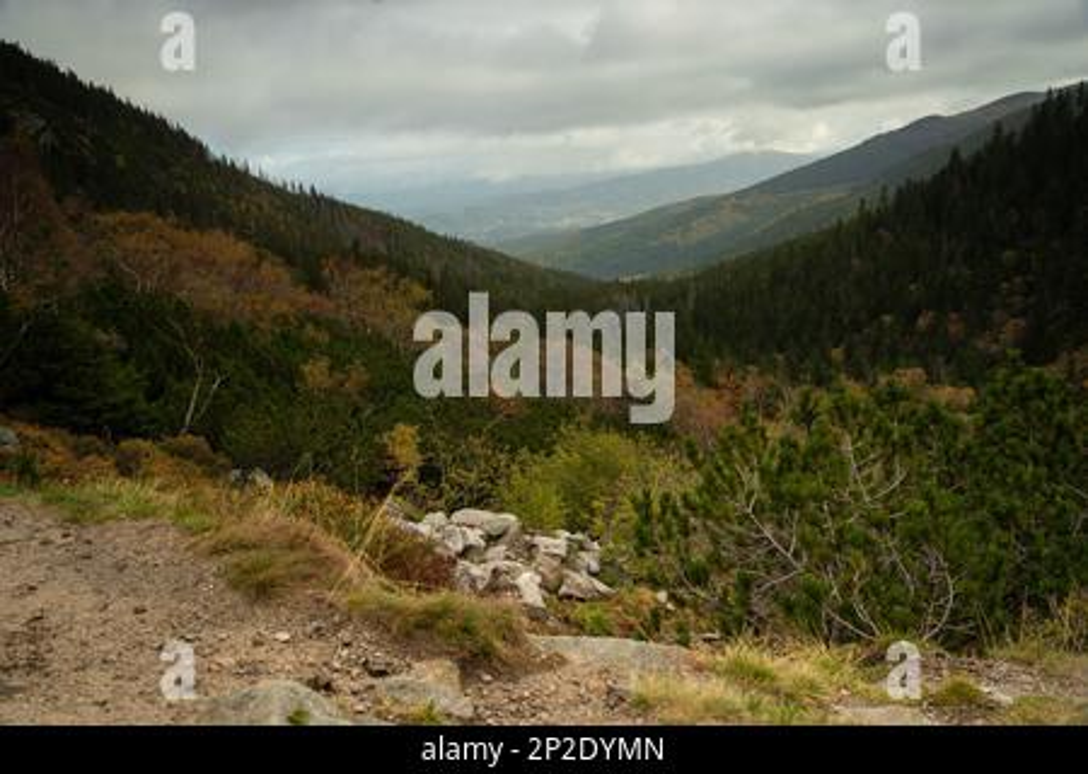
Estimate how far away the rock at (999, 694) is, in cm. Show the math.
Edges: (981, 686), (1011, 704)
Physical span ≈ 21.4 cm
Span in pixels = √((1011 − 981)² + (704 − 686)²) = 35 px
Focal length ≈ 870 px
Distance from the camera = focal length × physical span ÷ span in pixels = 870 × 21.4 ÷ 35 = 531.9 cm
